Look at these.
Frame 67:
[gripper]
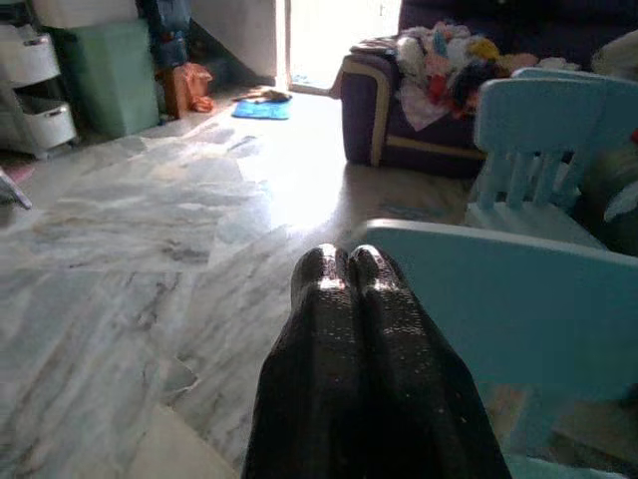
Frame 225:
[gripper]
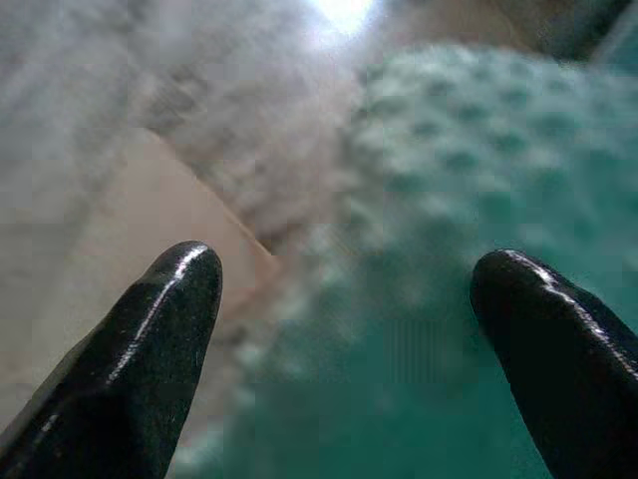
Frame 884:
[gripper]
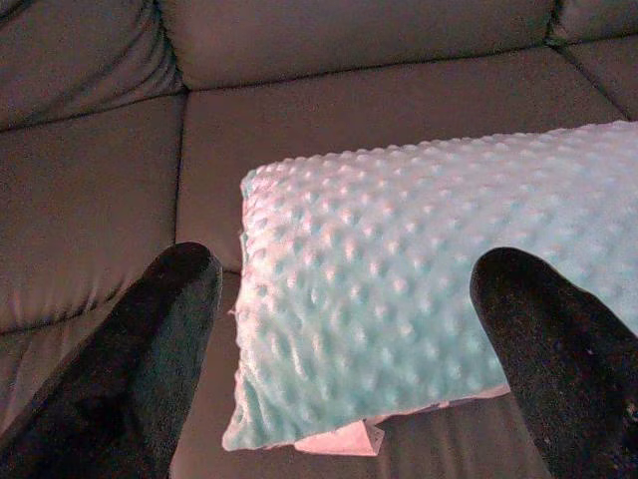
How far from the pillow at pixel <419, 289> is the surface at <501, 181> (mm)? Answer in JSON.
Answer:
{"answer_mm": 89}
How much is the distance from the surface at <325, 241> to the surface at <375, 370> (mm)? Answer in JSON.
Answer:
{"answer_mm": 68}
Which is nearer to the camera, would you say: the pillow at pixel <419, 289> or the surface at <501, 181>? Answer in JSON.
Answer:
{"answer": "pillow at pixel <419, 289>"}
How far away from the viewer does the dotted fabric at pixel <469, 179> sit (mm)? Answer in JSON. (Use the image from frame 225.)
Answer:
{"answer_mm": 120}
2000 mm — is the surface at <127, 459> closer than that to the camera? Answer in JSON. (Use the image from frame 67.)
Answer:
{"answer": true}
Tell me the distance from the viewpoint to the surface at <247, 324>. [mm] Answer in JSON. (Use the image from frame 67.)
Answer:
{"answer_mm": 1179}
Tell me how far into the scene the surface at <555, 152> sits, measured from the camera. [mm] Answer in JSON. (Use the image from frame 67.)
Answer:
{"answer_mm": 1165}
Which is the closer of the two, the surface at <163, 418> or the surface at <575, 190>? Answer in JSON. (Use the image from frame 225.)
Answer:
{"answer": "surface at <163, 418>"}
